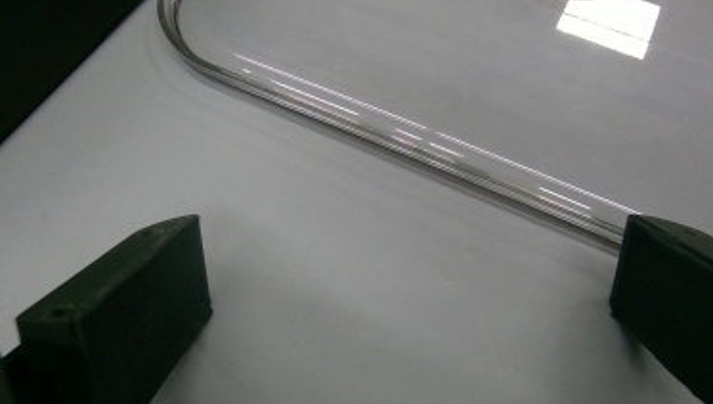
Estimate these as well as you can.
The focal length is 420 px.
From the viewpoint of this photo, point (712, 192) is 5 inches away.
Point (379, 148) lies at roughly 6 inches from the camera.
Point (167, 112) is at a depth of 6 inches.
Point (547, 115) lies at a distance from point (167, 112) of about 6 inches.
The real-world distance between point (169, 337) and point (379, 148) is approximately 4 inches.
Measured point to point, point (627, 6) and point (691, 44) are 1 inch apart.
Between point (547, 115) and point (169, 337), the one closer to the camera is point (169, 337).
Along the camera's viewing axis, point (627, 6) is 7 inches out.
